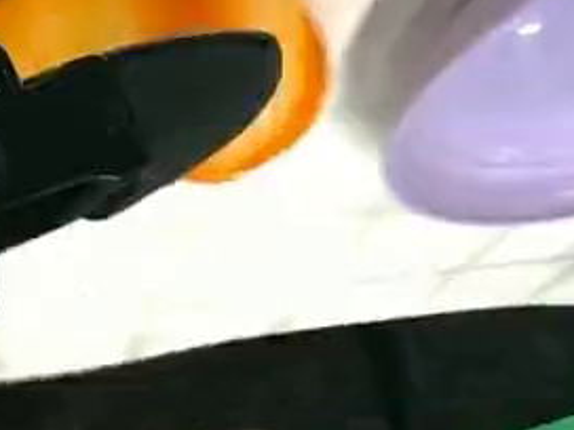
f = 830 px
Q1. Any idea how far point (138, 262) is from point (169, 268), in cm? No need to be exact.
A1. 2 cm

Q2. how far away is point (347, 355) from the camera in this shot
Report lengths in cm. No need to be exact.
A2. 83 cm

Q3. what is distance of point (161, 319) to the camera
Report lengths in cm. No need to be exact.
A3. 47 cm

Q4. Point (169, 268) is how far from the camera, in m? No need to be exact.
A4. 0.40 m

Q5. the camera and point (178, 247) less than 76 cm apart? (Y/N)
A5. Y

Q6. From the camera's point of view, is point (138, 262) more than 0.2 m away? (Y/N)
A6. Y

